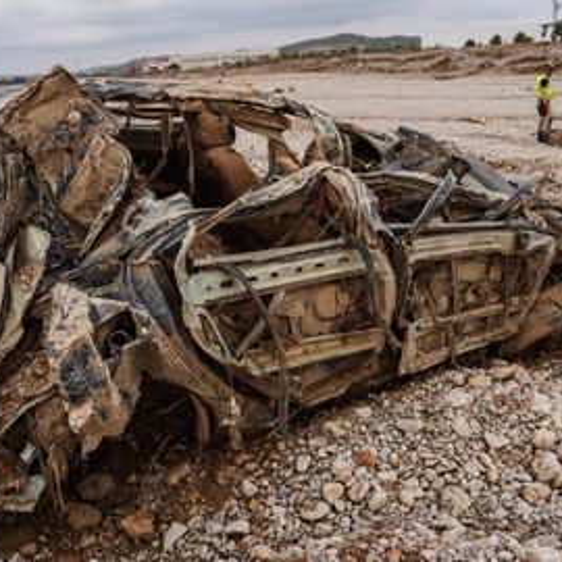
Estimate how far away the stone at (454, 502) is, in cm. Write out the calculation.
Edge pixels: (445, 487), (466, 511)
Actual size ~ 16.2 cm
Size in the image = sqrt((466 - 445)**2 + (511 - 487)**2) = 32 px
Focal length ~ 710 px
Depth = focal length * actual size / size in the image = 710 * 16.2 / 32 = 359.4 cm
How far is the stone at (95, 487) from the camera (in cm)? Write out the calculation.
Edge pixels: (76, 487), (114, 487)
Actual size ~ 20.0 cm
Size in the image = 114 - 76 = 38 px
Depth = focal length * actual size / size in the image = 710 * 20.0 / 38 = 373.7 cm
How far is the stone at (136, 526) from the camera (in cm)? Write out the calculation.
Edge pixels: (118, 524), (155, 524)
Actual size ~ 17.8 cm
Size in the image = 155 - 118 = 37 px
Depth = focal length * actual size / size in the image = 710 * 17.8 / 37 = 341.6 cm
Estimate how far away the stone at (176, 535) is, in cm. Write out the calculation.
Edge pixels: (184, 524), (163, 549)
Actual size ~ 16.0 cm
Size in the image = sqrt((184 - 163)**2 + (549 - 524)**2) = 33 px
Depth = focal length * actual size / size in the image = 710 * 16.0 / 33 = 344.2 cm
